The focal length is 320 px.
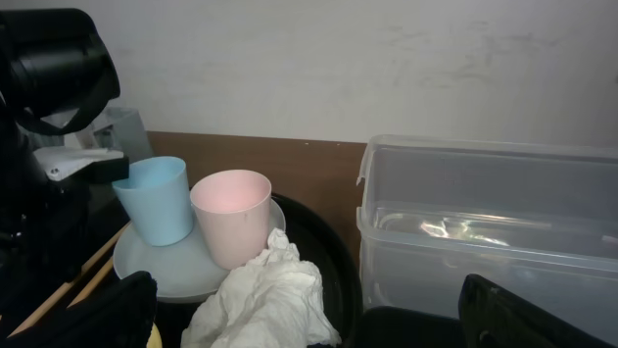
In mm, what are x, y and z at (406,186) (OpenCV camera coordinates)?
(120, 16, 391)

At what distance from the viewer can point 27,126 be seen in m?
0.230

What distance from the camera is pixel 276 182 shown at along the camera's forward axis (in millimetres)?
499

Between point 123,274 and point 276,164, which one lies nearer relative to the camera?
point 123,274

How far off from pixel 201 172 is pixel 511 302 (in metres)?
0.517

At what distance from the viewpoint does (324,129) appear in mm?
630

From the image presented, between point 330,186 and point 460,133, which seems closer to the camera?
point 330,186

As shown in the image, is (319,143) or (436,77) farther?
(319,143)

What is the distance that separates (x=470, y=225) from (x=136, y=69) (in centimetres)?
67.5

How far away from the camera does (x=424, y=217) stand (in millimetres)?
397

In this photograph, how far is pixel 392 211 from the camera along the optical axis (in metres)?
0.405

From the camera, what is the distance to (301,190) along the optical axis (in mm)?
476

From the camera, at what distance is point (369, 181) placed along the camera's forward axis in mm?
309

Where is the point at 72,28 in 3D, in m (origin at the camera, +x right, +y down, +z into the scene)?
(-0.167, -0.103, 0.220)

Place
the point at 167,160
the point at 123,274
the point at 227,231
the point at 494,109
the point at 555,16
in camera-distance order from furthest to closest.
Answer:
the point at 494,109 → the point at 555,16 → the point at 167,160 → the point at 123,274 → the point at 227,231

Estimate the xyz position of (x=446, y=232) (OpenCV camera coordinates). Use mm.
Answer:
(165, 71, 383)

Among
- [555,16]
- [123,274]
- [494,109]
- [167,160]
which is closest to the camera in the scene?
[123,274]

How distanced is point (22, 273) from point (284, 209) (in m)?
0.290

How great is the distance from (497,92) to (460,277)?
423mm

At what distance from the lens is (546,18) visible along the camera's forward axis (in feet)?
1.540

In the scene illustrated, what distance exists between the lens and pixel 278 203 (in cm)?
41.2

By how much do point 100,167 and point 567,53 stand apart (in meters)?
0.647

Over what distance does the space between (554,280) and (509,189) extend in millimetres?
178
